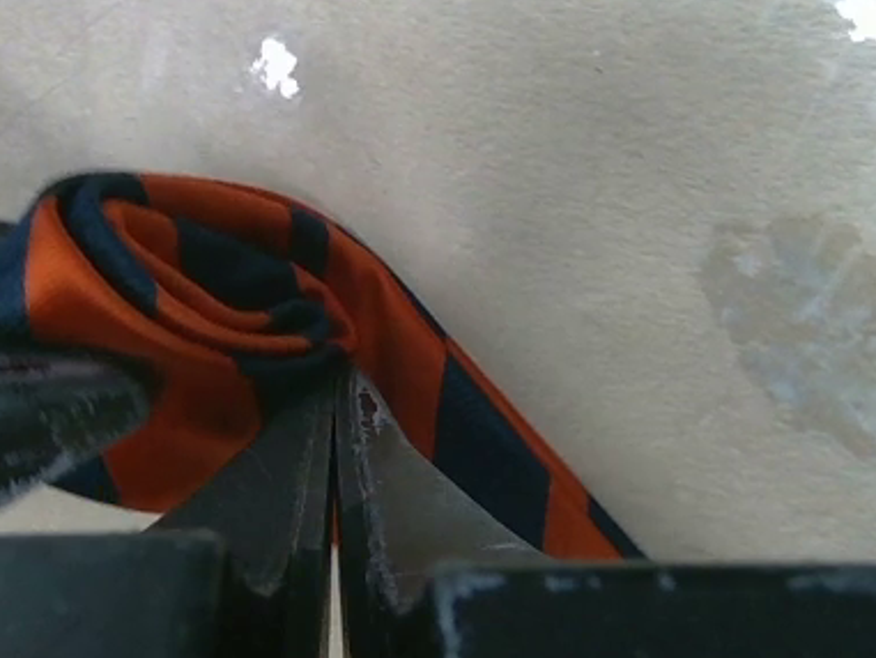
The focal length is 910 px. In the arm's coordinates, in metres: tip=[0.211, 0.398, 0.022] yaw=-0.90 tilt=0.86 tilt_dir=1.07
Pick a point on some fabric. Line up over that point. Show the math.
Fabric: pixel (224, 286)
Spot straight below the gripper: (334, 387)
Gap right in the image: about -0.004 m
Gap up in the image: about 0.020 m
Image right, in the arm's axes = (cos(yaw), sin(yaw)) = (cos(-0.90), sin(-0.90)) = (0.622, -0.783)
Image up, in the arm's axes = (-sin(yaw), cos(yaw)) = (0.783, 0.622)
Move = gap right * image right + gap up * image up = -0.004 * (0.622, -0.783) + 0.020 * (0.783, 0.622) = (0.013, 0.016) m
Target = tip + move = (0.211, 0.398) + (0.013, 0.016) = (0.224, 0.414) m
Distance to move = sqrt(0.013^2 + 0.016^2) = 0.021 m
Lined up before moving (within 0.02 m)? 0.021 >= 0.02, so no
